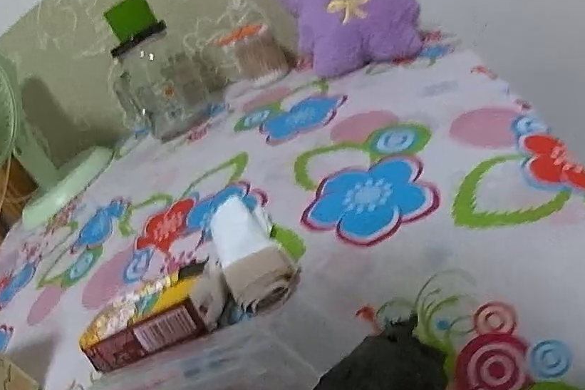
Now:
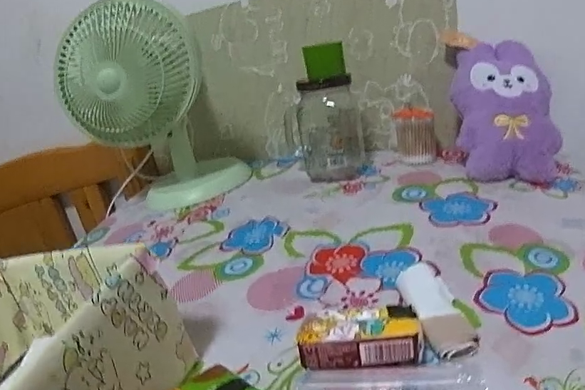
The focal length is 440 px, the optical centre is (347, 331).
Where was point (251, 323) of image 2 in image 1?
[82, 328]
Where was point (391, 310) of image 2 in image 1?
[182, 271]
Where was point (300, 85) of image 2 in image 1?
[115, 52]
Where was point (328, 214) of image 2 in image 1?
[168, 174]
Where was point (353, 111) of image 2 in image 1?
[184, 55]
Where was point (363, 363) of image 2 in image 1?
[148, 350]
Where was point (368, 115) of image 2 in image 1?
[209, 54]
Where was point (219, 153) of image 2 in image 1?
[82, 147]
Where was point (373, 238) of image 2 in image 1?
[205, 184]
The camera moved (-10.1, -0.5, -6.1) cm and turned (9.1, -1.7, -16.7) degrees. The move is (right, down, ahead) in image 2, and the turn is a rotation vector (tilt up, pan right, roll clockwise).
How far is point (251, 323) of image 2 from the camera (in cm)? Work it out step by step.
Match in image 1: (82, 328)
Lens distortion: too large to triangulate
Depth ~ 33.4 cm
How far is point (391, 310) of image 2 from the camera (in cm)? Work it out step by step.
Match in image 1: (182, 271)
Lens distortion: too large to triangulate
Depth ~ 28.4 cm
